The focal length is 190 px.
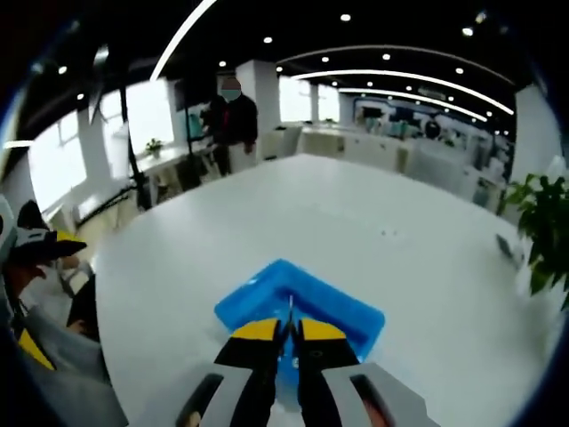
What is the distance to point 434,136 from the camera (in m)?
3.206

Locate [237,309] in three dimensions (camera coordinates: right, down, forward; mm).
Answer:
(-65, 109, 229)

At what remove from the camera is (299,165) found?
887mm

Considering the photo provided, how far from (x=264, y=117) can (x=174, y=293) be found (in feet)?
12.723

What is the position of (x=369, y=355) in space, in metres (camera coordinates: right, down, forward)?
(0.106, 0.165, 0.185)

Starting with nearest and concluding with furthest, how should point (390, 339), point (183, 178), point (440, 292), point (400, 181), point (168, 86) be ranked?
point (390, 339) < point (440, 292) < point (400, 181) < point (183, 178) < point (168, 86)

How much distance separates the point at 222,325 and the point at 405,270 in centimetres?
32.9

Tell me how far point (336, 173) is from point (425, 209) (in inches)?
16.24

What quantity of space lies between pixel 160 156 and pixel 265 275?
2830 millimetres

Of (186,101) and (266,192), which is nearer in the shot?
(266,192)

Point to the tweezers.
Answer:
(291, 310)

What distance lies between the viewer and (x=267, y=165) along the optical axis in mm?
911

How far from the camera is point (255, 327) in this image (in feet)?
0.286

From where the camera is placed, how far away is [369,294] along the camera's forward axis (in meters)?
0.268

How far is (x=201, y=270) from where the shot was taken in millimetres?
327

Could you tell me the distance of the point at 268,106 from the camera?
3265mm

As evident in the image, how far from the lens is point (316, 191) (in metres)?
0.609

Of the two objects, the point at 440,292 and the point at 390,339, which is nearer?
the point at 390,339
